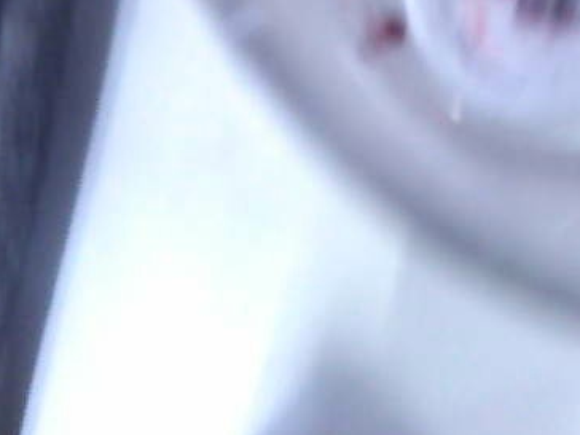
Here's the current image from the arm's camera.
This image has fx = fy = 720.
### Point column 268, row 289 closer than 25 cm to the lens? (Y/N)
Y.

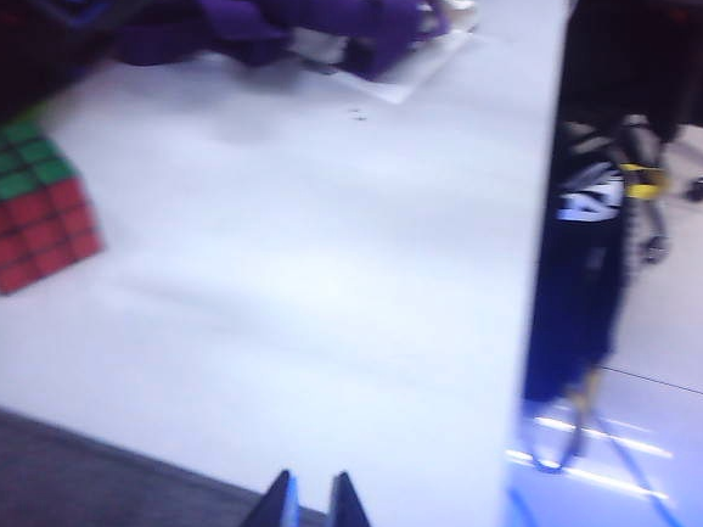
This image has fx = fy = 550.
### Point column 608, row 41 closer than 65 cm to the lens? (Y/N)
N.

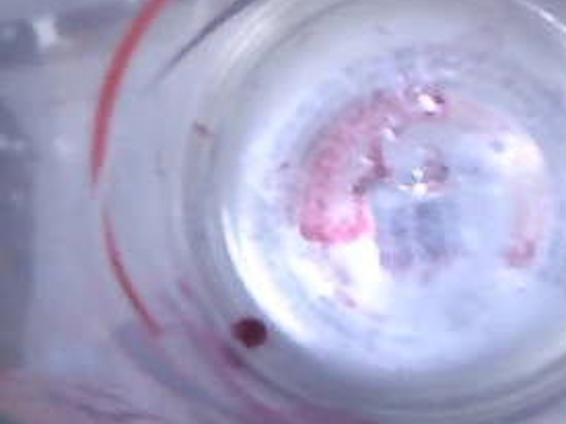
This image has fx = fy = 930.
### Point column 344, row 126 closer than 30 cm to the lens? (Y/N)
Y.

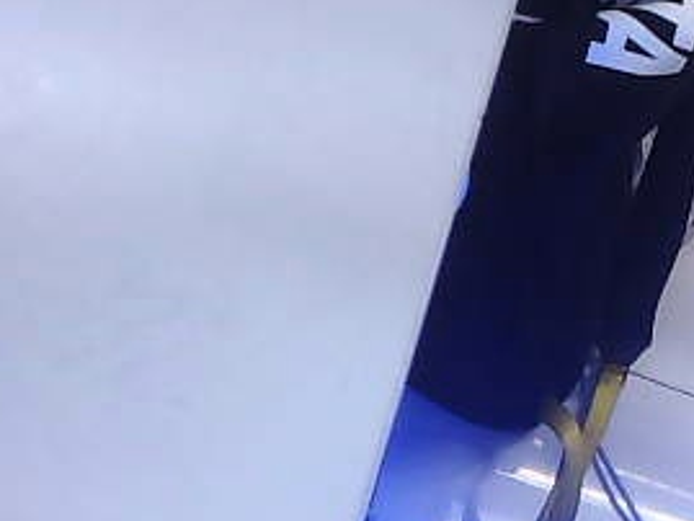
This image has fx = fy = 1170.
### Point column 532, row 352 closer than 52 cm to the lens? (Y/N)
N.

